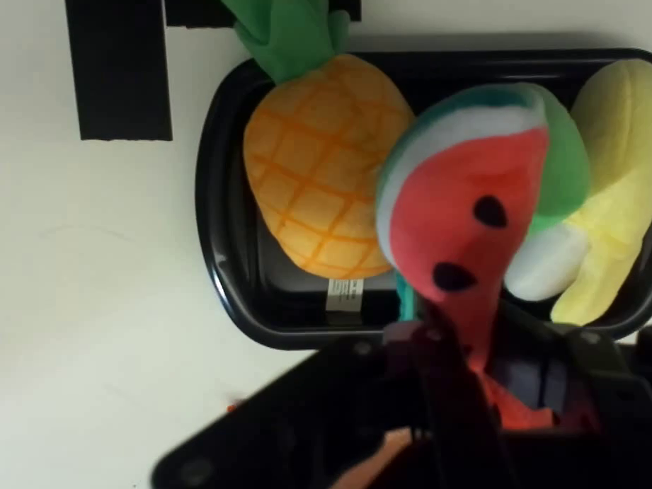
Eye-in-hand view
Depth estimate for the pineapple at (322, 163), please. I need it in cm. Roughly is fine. 21 cm.
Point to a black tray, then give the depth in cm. (294, 340), 29 cm
